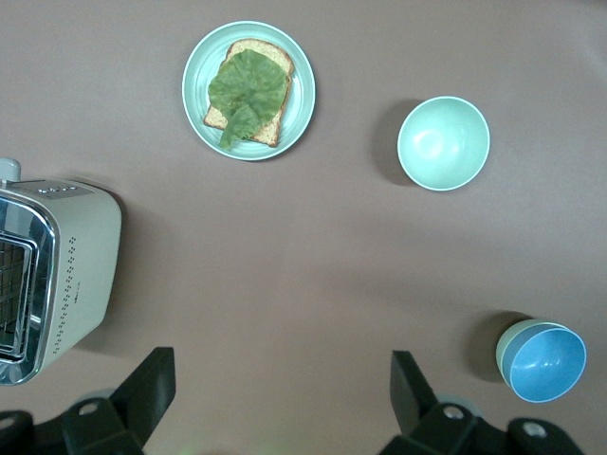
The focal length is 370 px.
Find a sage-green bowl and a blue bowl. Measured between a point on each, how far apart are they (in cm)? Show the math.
Sage-green bowl: pixel (504, 347), depth ≈ 60.0 cm
Blue bowl: pixel (544, 360), depth ≈ 62.6 cm
Gap across the image ≈ 9.1 cm
Depth gap = 62.6 - 60.0 = 2.6 cm
Straight-line distance = √(gap across the image² + depth gap²) = √(9.1² + 2.6²) = 9.5 cm
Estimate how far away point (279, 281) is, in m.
0.626
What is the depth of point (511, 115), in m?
0.577
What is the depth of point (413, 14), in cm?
55.1
